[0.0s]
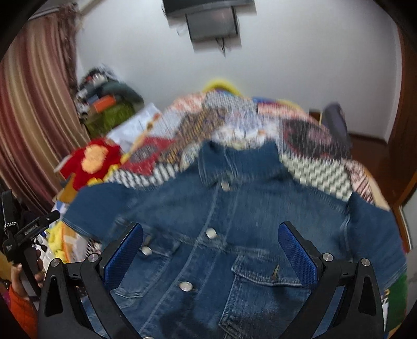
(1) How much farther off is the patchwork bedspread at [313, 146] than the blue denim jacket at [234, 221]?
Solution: Depth difference is 118 millimeters.
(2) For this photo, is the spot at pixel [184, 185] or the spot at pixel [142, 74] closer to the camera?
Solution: The spot at pixel [184, 185], I think.
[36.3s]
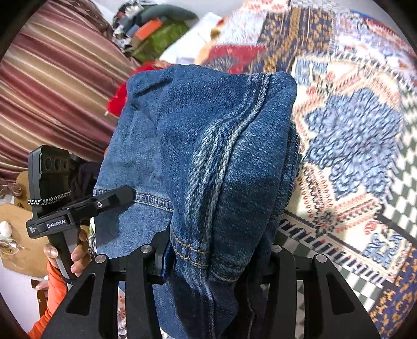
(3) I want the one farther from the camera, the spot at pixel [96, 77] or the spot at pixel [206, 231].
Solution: The spot at pixel [96, 77] is further.
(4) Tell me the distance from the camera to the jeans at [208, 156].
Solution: I'd estimate 66 millimeters.
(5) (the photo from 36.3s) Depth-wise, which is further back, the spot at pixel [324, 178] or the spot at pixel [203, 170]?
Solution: The spot at pixel [324, 178] sits farther back.
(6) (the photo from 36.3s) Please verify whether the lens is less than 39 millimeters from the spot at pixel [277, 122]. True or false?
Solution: False.
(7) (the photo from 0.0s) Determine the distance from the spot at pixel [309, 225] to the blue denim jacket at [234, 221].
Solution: I get 139 millimeters.
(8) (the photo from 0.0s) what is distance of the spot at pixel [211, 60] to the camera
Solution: Roughly 1148 millimeters from the viewpoint.
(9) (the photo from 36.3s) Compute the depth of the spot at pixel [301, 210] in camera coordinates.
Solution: It's about 149 millimeters away.
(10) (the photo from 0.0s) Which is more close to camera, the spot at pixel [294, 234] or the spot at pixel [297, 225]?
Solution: The spot at pixel [294, 234] is closest.
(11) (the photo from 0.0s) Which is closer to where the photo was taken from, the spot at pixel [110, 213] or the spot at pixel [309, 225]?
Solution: That would be the spot at pixel [309, 225].
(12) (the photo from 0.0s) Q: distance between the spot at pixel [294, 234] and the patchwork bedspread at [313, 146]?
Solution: About 407 millimeters, straight-line.
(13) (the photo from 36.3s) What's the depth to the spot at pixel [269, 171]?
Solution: I'd say 64 millimeters.
